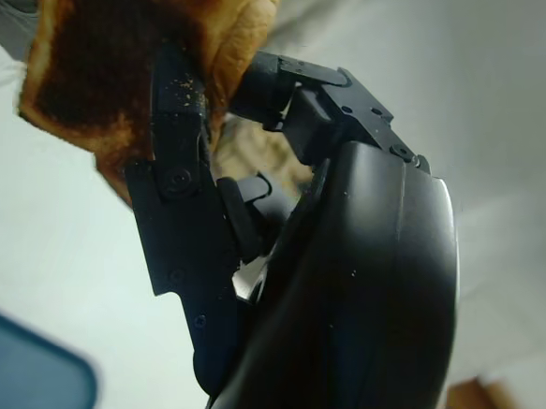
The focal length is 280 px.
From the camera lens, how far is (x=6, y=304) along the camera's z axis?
0.767 ft

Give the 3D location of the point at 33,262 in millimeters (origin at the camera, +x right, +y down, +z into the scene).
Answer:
(-246, 60, 272)

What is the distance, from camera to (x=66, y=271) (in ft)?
0.976

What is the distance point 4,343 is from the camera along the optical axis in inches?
8.56

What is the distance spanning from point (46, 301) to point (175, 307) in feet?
0.569

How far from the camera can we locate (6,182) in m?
0.285

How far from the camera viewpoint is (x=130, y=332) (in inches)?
12.70

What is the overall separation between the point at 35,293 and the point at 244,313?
0.300 m

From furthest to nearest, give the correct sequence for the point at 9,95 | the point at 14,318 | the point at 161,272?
the point at 9,95, the point at 14,318, the point at 161,272

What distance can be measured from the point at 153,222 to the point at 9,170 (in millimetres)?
350

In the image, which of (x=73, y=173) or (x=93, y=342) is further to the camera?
(x=73, y=173)

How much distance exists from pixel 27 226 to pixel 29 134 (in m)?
0.135

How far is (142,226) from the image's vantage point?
69mm

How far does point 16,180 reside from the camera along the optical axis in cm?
29.7

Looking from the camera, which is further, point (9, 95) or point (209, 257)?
point (9, 95)

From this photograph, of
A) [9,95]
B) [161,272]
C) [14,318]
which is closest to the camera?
[161,272]

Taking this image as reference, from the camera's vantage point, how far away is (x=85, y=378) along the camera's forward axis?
257mm

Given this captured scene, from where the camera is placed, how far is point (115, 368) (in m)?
0.286

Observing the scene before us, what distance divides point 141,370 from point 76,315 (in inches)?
3.78

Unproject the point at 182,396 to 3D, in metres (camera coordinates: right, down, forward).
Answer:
(-0.112, 0.237, 0.338)

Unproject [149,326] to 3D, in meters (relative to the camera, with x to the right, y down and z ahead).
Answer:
(-0.159, 0.156, 0.351)

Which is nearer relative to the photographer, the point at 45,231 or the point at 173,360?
the point at 45,231

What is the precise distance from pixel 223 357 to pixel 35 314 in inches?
11.39
